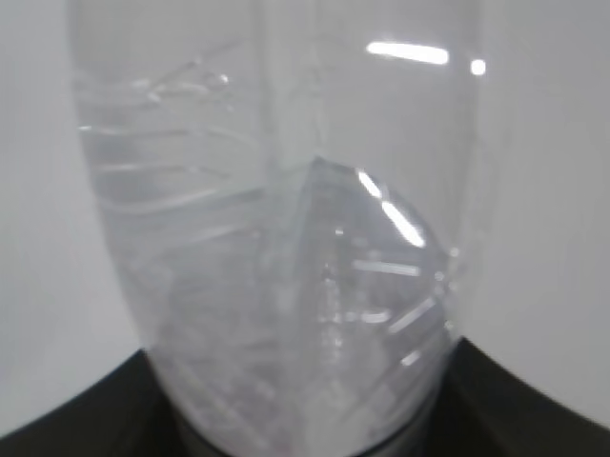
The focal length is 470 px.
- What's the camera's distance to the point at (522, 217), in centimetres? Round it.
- That's 32 cm.
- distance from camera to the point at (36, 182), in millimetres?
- 300 mm or so.
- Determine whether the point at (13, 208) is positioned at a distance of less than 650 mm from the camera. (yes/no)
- Yes
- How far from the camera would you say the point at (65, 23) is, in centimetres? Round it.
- About 34 cm from the camera.
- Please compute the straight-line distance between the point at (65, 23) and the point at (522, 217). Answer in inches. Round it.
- approx 14 in
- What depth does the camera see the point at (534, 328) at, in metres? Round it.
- Maybe 0.30 m.
